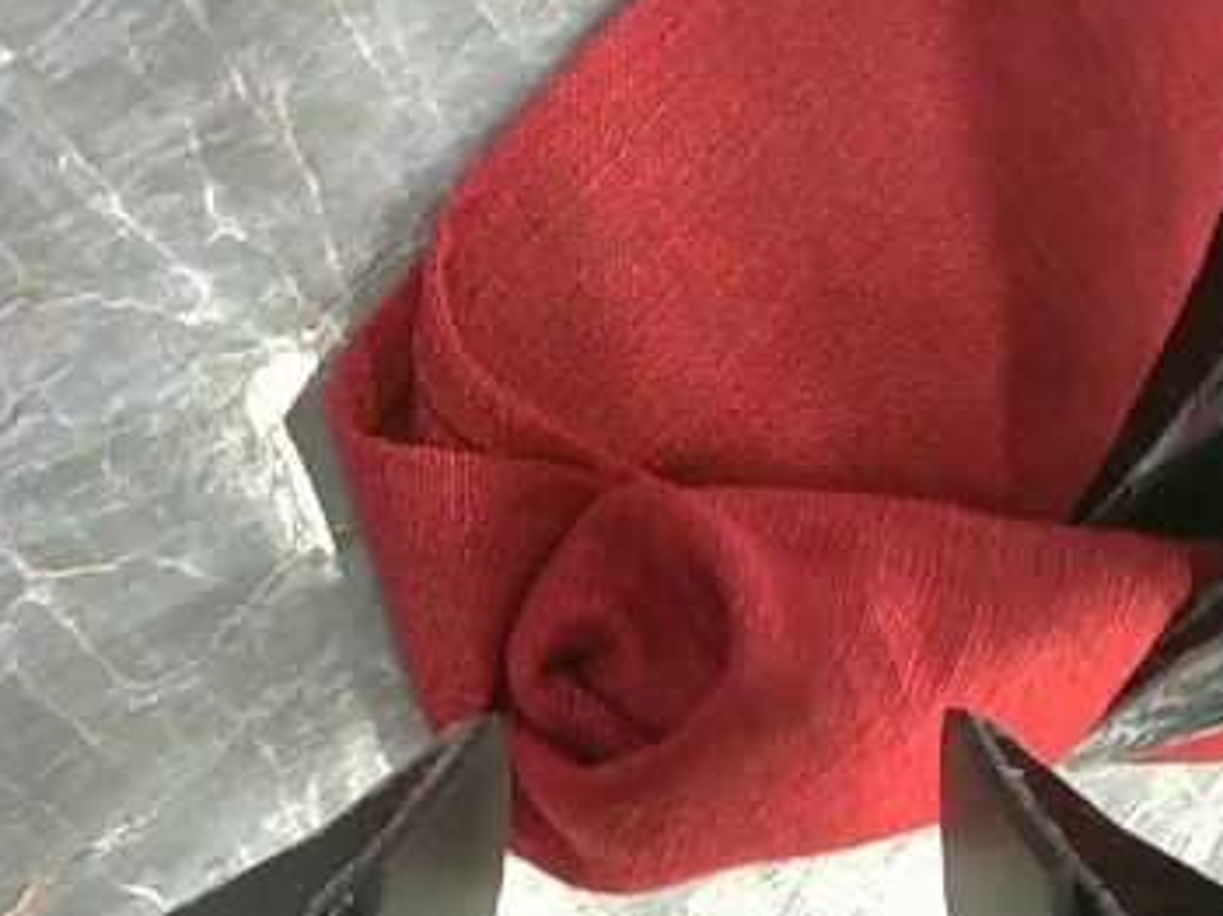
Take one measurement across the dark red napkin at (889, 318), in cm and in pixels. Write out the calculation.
Real size: about 11.6 cm
Endpoints: (597, 34), (1184, 604)
Apparent size = sqrt((1184 - 597)^2 + (604 - 34)^2) = 818 px
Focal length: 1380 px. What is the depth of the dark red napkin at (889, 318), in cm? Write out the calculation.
Depth = focal length * real size / apparent size = 1380 * 11.6 / 818 = 19.6 cm
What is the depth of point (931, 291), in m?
0.226
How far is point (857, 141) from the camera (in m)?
0.213
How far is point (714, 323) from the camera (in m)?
0.202
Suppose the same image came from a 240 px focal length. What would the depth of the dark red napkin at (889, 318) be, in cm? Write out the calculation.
Depth = focal length * real size / apparent size = 240 * 11.6 / 818 = 3.4 cm
